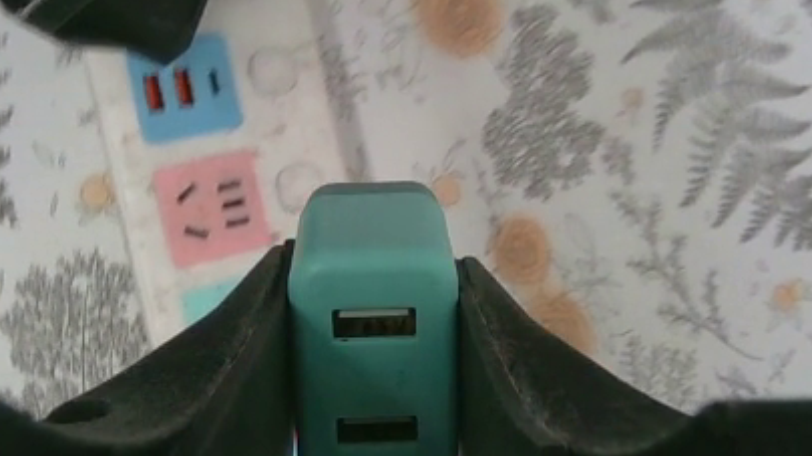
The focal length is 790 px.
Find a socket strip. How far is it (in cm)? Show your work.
Location: (266, 27)
Opposite edges: (116, 189), (337, 136)
Size in the image = sqrt((337 - 116)**2 + (189 - 136)**2) = 227 px
Real size ~ 7.7 cm
Depth = focal length * real size / size in the image = 790 * 7.7 / 227 = 26.8 cm
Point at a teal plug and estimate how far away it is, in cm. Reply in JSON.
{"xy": [372, 284], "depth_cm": 11.7}
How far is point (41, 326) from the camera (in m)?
0.273
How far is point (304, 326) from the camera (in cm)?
11.7
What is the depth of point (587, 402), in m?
0.078
